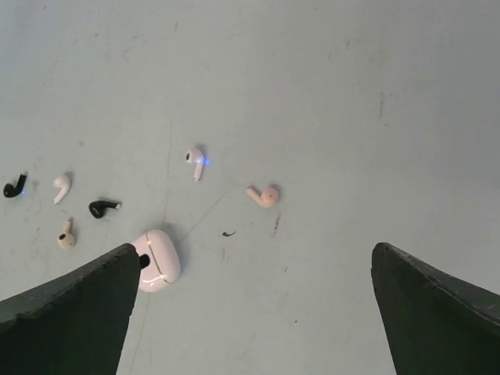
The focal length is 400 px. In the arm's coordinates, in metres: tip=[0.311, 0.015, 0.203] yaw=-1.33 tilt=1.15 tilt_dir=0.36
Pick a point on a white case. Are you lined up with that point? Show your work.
White case: pixel (157, 258)
Going straight down, the gripper lands at: (320, 280)
Error right in the picture ≈ -0.140 m
Error up in the picture ≈ 0.022 m
Picture right, in the arm's axes = (cos(yaw), sin(yaw)) = (cos(-1.33), sin(-1.33)) = (0.238, -0.971)
Picture up, in the arm's axes = (-sin(yaw), cos(yaw)) = (0.971, 0.238)
Move = error right × picture right + error up × picture up = -0.140 × (0.238, -0.971) + 0.022 × (0.971, 0.238) = (-0.012, 0.141) m
Goal = tip + move = (0.311, 0.015) + (-0.012, 0.141) = (0.299, 0.156) m
Distance to move = √((-0.012)² + 0.141²) = 0.142 m
Lined up (within 0.02 m)? 0.142 ≥ 0.02, so no
